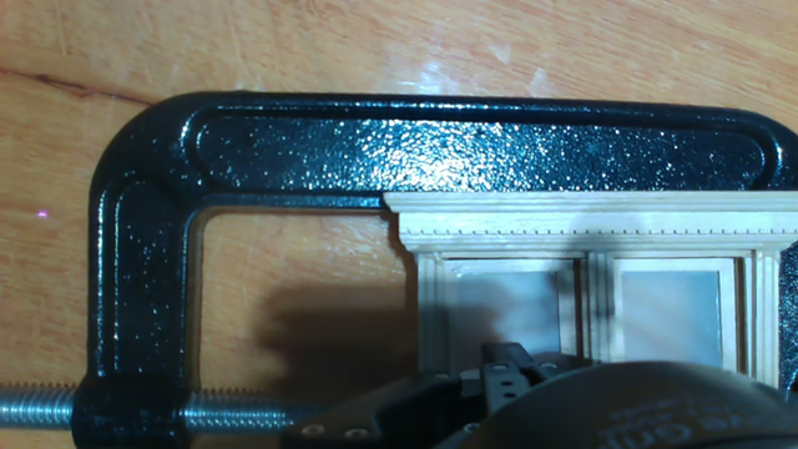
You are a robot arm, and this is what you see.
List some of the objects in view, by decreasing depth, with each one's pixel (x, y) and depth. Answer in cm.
1. white miniature window: [676, 309]; 22.4 cm
2. white miniature window: [531, 303]; 22.0 cm

